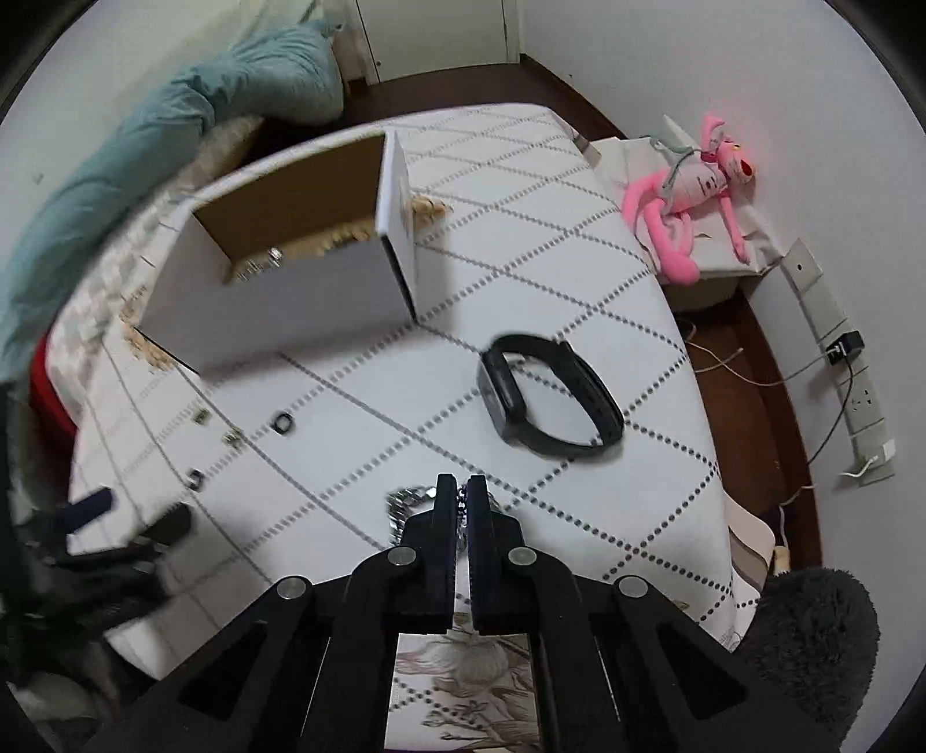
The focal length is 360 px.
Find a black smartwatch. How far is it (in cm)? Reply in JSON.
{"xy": [499, 390], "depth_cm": 14.9}
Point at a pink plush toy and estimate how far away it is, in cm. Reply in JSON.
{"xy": [683, 186], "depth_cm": 49.9}
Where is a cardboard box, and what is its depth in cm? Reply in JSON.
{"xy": [210, 317], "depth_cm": 16.3}
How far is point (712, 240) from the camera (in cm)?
51.0
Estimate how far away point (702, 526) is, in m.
0.139
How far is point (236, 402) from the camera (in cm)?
20.0
